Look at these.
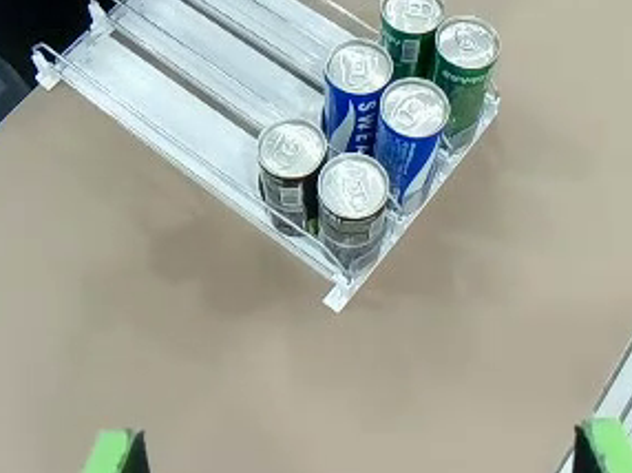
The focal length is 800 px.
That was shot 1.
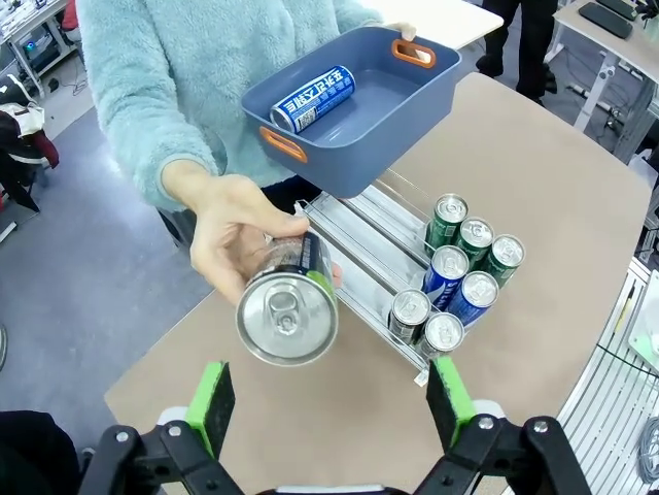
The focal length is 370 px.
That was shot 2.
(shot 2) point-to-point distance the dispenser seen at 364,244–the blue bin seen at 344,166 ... 26.9 centimetres
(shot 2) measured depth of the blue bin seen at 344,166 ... 41.3 centimetres
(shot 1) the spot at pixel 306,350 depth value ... 65.3 centimetres
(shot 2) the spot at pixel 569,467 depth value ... 7.3 centimetres
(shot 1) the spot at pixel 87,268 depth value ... 68.0 centimetres
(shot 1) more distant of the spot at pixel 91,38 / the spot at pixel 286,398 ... the spot at pixel 91,38
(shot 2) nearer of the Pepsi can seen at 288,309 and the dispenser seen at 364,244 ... the Pepsi can
